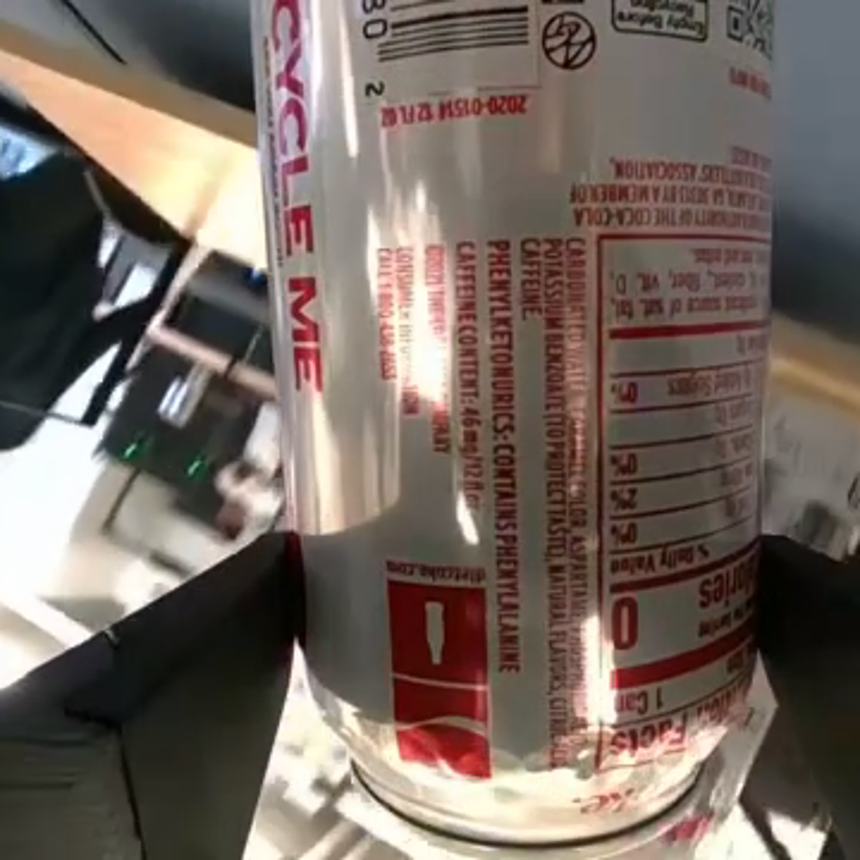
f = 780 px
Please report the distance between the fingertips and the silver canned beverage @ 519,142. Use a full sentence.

From the fingertips, the distance to the silver canned beverage @ 519,142 comes to 2.4 in.

